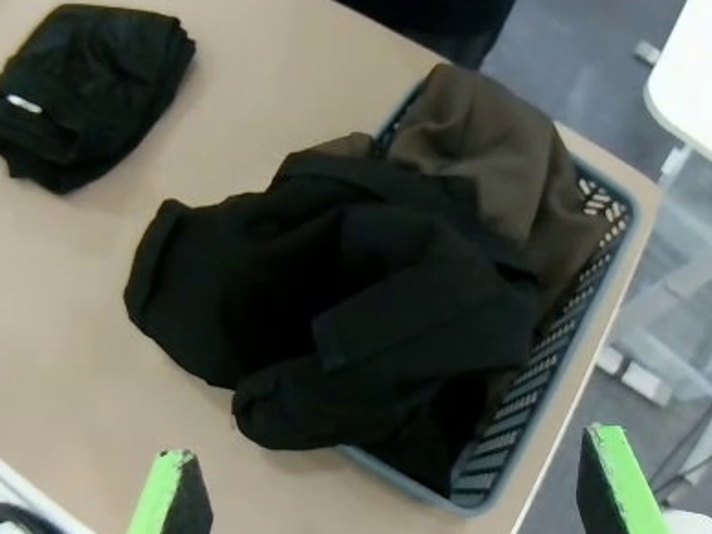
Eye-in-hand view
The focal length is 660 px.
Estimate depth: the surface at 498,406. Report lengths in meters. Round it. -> 0.53 m
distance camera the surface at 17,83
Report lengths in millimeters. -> 585 mm
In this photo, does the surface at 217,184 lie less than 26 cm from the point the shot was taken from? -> No
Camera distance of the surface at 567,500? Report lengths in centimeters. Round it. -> 146 cm
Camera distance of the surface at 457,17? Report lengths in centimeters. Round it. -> 87 cm
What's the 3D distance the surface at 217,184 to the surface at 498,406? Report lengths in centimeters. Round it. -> 33 cm
